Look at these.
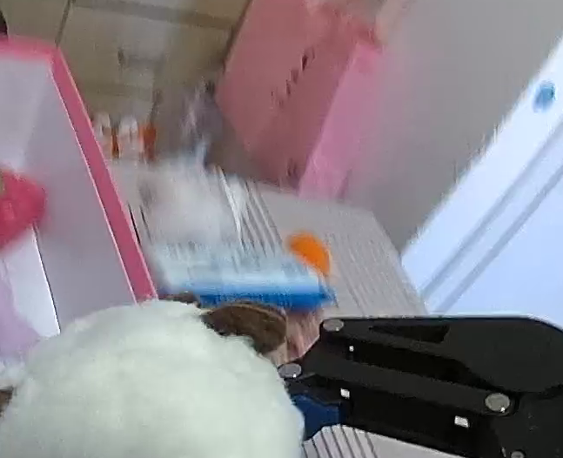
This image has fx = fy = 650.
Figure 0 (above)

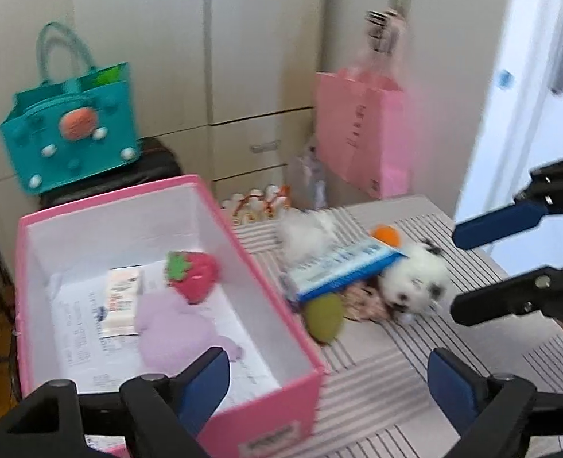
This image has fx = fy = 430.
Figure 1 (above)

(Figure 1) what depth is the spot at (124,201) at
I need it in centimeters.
From where the picture was taken, the spot at (124,201) is about 44.2 centimeters away.
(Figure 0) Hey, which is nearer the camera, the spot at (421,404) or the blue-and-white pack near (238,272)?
Between the spot at (421,404) and the blue-and-white pack near (238,272), the one more in the foreground is the spot at (421,404).
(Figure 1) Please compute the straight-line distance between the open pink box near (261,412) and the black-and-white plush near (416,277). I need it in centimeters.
The estimated distance from the black-and-white plush near (416,277) to the open pink box near (261,412) is 22.8 centimeters.
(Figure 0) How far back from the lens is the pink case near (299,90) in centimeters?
The range from the camera to the pink case near (299,90) is 97.8 centimeters.
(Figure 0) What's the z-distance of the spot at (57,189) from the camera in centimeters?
The depth of the spot at (57,189) is 38.6 centimeters.
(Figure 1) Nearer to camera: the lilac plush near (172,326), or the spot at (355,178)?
Out of the lilac plush near (172,326) and the spot at (355,178), closest to the camera is the lilac plush near (172,326).
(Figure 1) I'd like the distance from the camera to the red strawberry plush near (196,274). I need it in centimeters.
The distance between the lens and the red strawberry plush near (196,274) is 44.8 centimeters.
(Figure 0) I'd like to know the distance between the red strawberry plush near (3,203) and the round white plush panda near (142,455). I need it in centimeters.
The vector from the red strawberry plush near (3,203) to the round white plush panda near (142,455) has a length of 31.9 centimeters.
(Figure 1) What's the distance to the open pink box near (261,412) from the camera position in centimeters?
From where the picture was taken, the open pink box near (261,412) is about 26.0 centimeters away.
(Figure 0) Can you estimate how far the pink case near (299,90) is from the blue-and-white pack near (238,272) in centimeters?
The distance of the blue-and-white pack near (238,272) from the pink case near (299,90) is about 61.7 centimeters.
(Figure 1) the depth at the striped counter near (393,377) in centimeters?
The striped counter near (393,377) appears at a camera distance of 39.0 centimeters.
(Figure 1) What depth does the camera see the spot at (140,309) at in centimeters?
The range from the camera to the spot at (140,309) is 41.4 centimeters.
